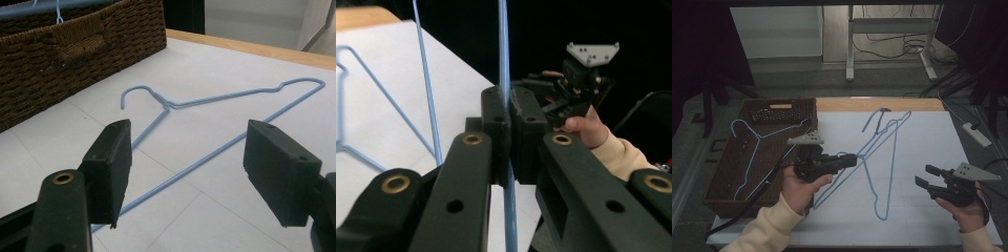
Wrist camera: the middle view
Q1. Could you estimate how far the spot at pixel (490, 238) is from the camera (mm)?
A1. 303

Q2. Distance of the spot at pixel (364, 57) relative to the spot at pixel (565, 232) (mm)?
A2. 463

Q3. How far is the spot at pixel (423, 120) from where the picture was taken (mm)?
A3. 378

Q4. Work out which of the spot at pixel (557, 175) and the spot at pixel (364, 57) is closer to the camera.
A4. spot at pixel (557, 175)

